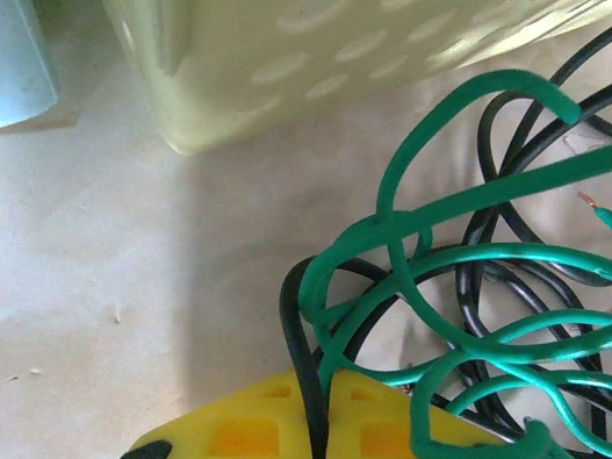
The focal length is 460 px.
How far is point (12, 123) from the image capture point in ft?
0.275

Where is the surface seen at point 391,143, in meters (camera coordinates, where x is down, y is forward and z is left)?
(-0.021, 0.114, -0.022)

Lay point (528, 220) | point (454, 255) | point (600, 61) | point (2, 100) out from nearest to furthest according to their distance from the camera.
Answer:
1. point (2, 100)
2. point (454, 255)
3. point (528, 220)
4. point (600, 61)

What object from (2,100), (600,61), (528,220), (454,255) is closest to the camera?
(2,100)

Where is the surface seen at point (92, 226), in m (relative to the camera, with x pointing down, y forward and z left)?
(-0.001, 0.090, 0.042)

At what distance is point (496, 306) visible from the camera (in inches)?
4.51

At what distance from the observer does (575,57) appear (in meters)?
0.127

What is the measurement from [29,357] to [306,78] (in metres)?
0.070

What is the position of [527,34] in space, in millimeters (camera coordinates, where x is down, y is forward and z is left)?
(-51, 117, -58)

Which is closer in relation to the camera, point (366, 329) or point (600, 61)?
point (366, 329)

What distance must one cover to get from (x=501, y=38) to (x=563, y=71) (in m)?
0.033

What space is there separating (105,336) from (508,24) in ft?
0.345

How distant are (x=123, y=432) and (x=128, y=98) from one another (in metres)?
0.067

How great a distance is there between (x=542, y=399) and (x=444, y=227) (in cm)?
5.0

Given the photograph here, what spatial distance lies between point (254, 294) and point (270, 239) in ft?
0.040

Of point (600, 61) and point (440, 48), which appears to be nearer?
point (440, 48)

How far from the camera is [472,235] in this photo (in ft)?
0.352

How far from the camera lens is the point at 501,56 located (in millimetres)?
130

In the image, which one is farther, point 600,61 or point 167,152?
point 600,61

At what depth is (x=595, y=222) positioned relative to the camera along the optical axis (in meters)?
0.130

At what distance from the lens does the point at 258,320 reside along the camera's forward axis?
9.6 cm

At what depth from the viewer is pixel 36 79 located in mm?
75

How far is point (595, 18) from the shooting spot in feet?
0.445
